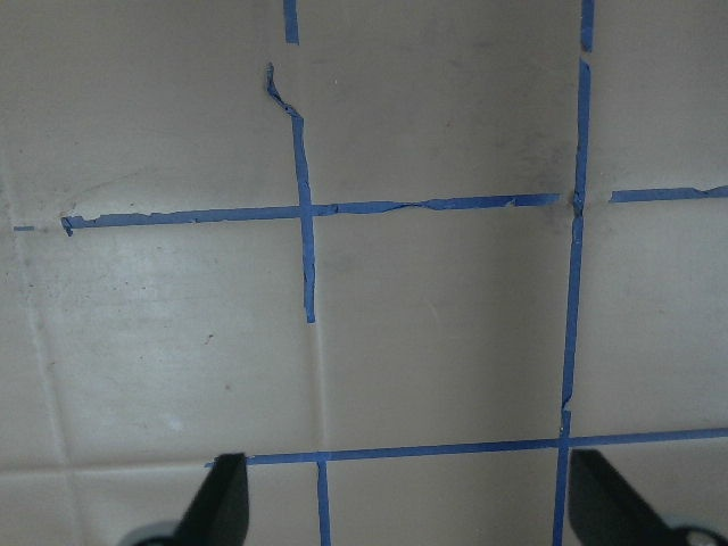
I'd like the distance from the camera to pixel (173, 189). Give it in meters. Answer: 0.44 meters
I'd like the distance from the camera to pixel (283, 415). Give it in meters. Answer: 0.50 meters
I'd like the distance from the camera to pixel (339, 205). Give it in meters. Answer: 0.45 meters
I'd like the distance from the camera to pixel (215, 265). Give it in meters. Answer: 0.46 meters
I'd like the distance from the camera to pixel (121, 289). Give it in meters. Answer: 0.46 meters
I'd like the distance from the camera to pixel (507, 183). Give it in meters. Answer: 0.45 meters
